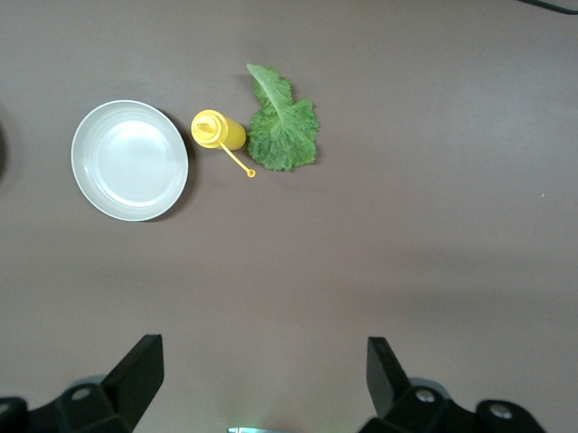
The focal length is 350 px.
Is the straight-line distance from the robot's fingertips to the leaf more than 330 mm?

Yes

So in this frame, is the gripper off to the left or the right of the yellow squeeze bottle?

Right

